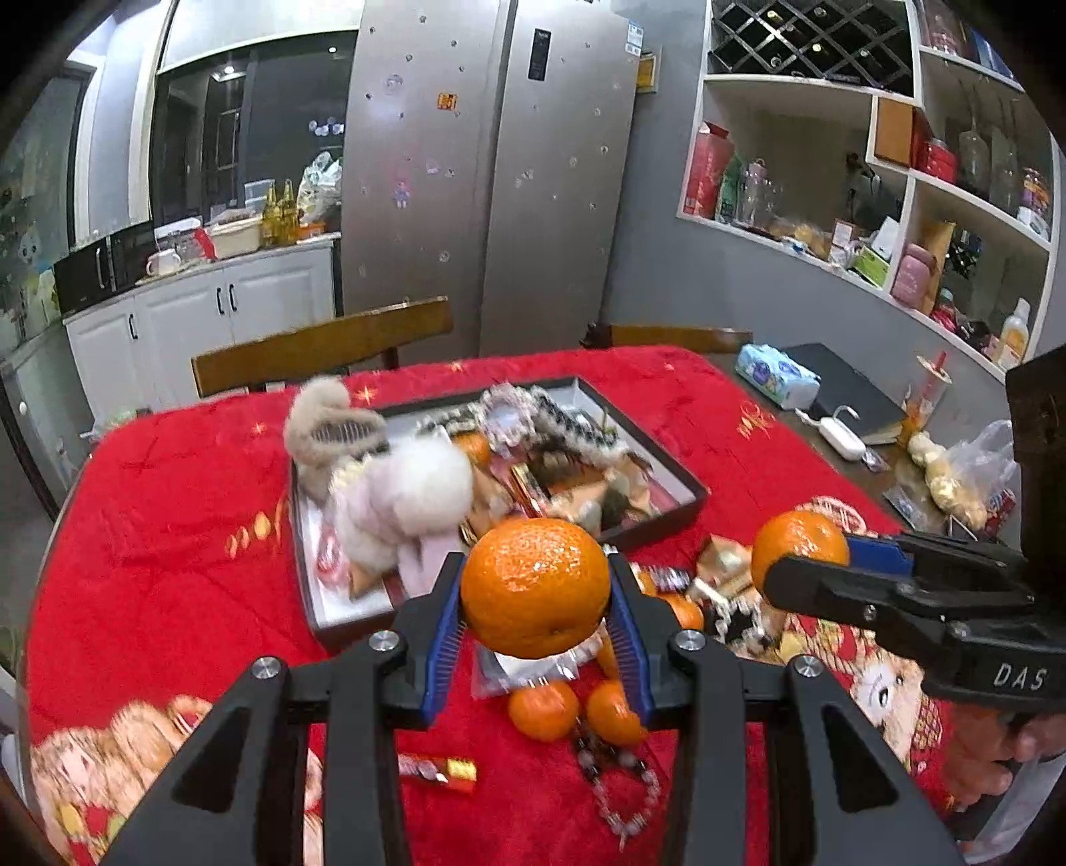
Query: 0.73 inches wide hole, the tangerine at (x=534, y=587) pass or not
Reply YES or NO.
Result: NO.
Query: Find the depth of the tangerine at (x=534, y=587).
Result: 4 inches.
